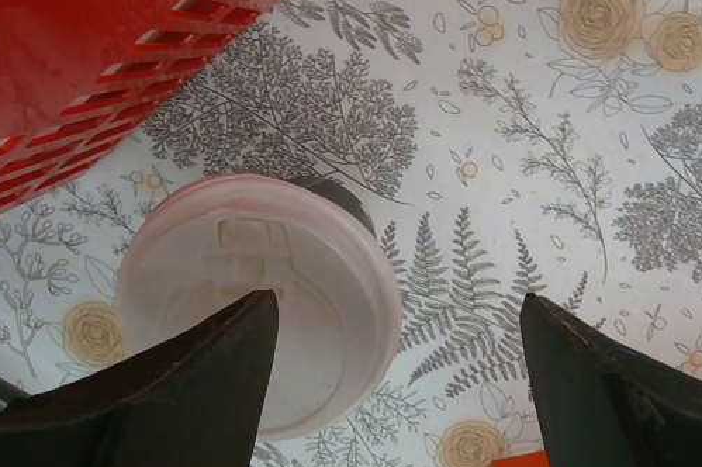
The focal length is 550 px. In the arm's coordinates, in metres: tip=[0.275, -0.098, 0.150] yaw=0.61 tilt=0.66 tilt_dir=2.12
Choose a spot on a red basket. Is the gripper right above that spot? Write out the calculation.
Red basket: pixel (103, 0)
Going straight down, the gripper lands at: (396, 285)
Error right in the picture ~ -0.068 m
Error up in the picture ~ 0.077 m
Picture right, in the arm's axes = (cos(yaw), sin(yaw)) = (cos(0.61), sin(0.61)) = (0.820, 0.573)
Picture up, in the arm's axes = (-sin(yaw), cos(yaw)) = (-0.573, 0.820)
Move = error right * picture right + error up * picture up = -0.068 * (0.820, 0.573) + 0.077 * (-0.573, 0.820) = (-0.100, 0.024) m
Target = tip + move = (0.275, -0.098) + (-0.100, 0.024) = (0.175, -0.074) m
Distance to move = sqrt((-0.100)**2 + 0.024**2) = 0.103 m
Lined up (within 0.02 m)? 0.103 >= 0.02, so no
